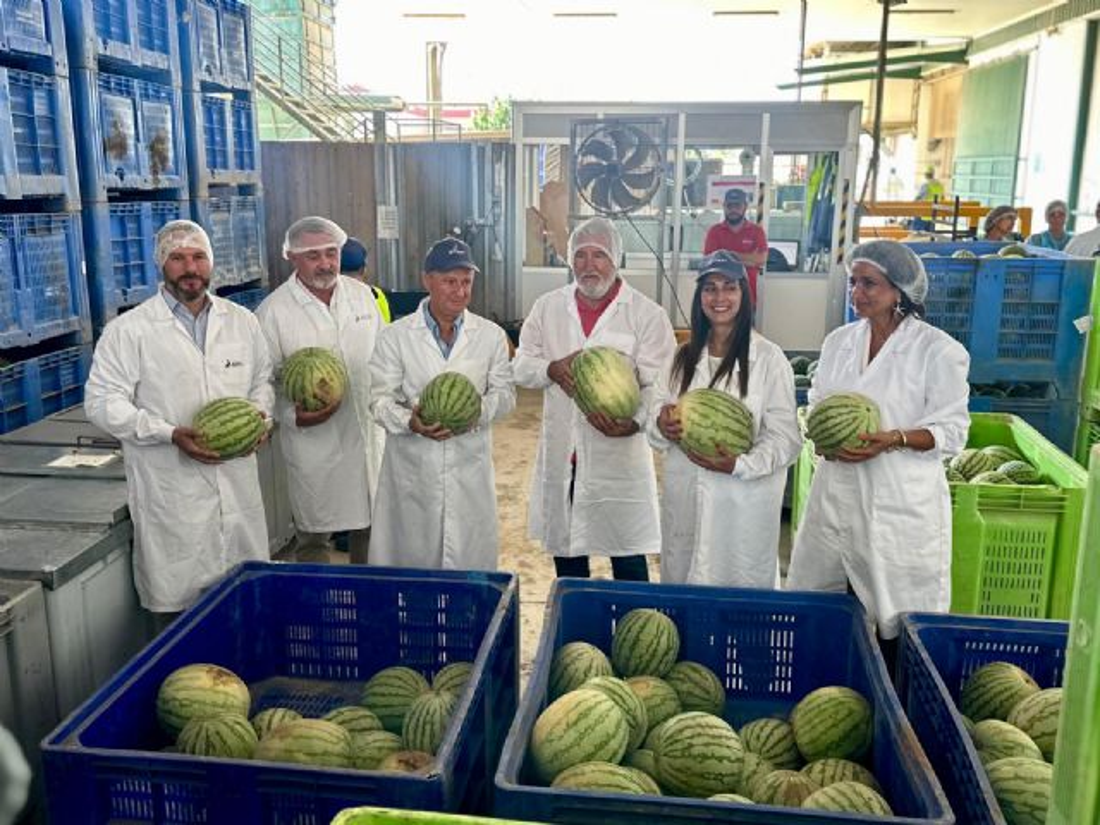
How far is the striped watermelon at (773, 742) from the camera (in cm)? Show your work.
Opposite edges: (742, 741), (795, 742)
Physical size ≈ 12.6 cm
Size in pixels = √((795 − 742)² + (742 − 741)²) = 53 px
Focal length ≈ 950 px
Distance from the camera = focal length × physical size / size in pixels = 950 × 12.6 / 53 = 225.8 cm
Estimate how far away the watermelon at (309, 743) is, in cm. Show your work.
Opposite edges: (257, 743), (352, 754)
Physical size ≈ 20.9 cm
Size in pixels = √((352 − 257)² + (754 − 743)²) = 96 px
Distance from the camera = focal length × physical size / size in pixels = 950 × 20.9 / 96 = 206.8 cm
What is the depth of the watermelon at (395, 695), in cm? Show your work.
Opposite edges: (421, 672), (384, 727)
Physical size ≈ 17.0 cm
Size in pixels = √((421 − 384)² + (727 − 672)²) = 66 px
Distance from the camera = focal length × physical size / size in pixels = 950 × 17.0 / 66 = 244.7 cm
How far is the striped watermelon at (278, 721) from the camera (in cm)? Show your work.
Opposite edges: (257, 735), (300, 713)
Physical size ≈ 11.9 cm
Size in pixels = √((300 − 257)² + (735 − 713)²) = 48 px
Distance from the camera = focal length × physical size / size in pixels = 950 × 11.9 / 48 = 235.5 cm
